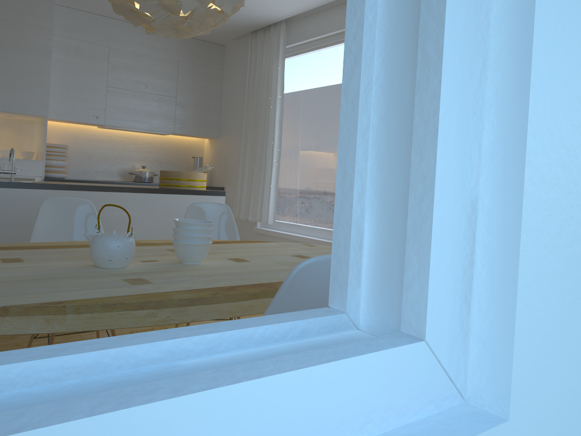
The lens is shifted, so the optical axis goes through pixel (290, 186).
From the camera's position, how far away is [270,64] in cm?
529

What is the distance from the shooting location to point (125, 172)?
595 centimetres

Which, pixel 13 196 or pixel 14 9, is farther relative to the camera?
pixel 14 9

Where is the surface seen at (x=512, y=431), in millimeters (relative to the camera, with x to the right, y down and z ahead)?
(82, 90, 186)

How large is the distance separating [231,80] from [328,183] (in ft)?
6.95

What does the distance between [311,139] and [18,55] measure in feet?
9.42

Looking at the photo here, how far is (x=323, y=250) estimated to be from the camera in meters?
2.46

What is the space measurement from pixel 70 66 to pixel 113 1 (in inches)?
148

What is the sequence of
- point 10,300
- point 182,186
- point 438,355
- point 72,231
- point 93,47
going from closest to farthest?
1. point 438,355
2. point 10,300
3. point 72,231
4. point 182,186
5. point 93,47

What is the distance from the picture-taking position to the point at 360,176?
0.71 feet

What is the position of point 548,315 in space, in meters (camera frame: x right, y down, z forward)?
(0.10, 0.05, 0.20)

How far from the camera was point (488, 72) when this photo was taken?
0.65 feet

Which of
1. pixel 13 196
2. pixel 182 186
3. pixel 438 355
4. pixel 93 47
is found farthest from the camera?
pixel 93 47

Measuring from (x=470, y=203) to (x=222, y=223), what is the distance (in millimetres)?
2955

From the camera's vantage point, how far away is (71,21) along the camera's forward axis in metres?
5.15

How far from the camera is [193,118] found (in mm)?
6026

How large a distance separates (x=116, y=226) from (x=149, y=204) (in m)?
0.28

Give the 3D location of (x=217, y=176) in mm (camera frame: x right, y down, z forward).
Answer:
(-906, -117, 6242)

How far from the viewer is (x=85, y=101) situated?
5.27 metres

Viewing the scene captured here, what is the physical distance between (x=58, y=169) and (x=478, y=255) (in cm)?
563

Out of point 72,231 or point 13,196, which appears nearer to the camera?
point 72,231

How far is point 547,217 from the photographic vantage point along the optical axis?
20 centimetres

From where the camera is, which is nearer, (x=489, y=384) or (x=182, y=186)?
(x=489, y=384)
